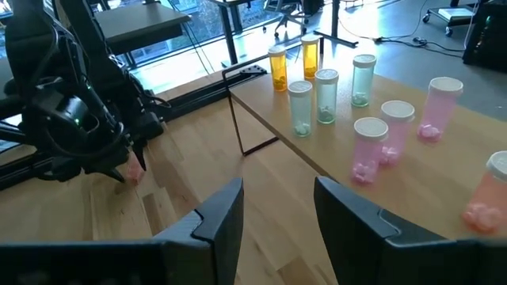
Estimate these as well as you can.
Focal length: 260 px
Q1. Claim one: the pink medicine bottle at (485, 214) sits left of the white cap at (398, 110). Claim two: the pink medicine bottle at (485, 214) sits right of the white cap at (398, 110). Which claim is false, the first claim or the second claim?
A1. The first claim

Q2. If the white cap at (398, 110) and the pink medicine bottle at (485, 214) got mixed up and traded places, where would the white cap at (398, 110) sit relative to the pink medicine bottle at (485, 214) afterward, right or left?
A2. Right

